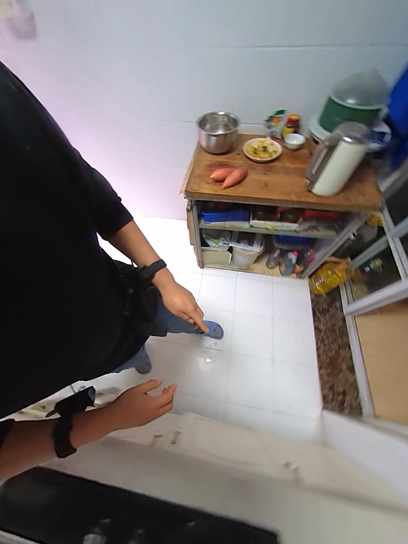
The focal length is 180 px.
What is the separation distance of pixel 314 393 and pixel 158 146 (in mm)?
1958

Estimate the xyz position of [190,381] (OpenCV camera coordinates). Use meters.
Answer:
(-0.093, 0.753, 1.263)

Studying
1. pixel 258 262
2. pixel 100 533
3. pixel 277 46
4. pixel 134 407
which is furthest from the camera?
pixel 258 262

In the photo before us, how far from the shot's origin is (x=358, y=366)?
119.5 centimetres

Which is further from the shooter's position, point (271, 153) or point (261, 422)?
point (261, 422)

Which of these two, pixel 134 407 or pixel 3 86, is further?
pixel 134 407

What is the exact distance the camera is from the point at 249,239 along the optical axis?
1.46 metres

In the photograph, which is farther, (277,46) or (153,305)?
(277,46)

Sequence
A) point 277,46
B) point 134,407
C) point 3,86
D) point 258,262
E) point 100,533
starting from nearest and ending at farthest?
point 3,86 → point 134,407 → point 100,533 → point 277,46 → point 258,262

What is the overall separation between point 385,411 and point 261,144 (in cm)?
171.0

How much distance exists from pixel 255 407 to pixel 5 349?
50.52 inches

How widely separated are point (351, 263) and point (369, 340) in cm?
56.1

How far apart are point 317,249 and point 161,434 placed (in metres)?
1.36

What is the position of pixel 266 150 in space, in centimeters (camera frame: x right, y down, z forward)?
(32.9, -63.8, 96.8)

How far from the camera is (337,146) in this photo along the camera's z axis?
26.53 inches

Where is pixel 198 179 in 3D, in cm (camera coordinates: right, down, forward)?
(-3.0, -48.1, 95.0)

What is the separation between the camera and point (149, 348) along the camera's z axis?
1.36 meters

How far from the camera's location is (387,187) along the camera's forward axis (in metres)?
1.07

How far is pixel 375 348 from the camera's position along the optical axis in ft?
4.20

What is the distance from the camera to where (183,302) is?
0.46m

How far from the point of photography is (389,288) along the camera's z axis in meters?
1.02

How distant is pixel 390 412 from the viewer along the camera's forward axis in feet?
3.60

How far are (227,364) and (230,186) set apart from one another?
1.14 meters
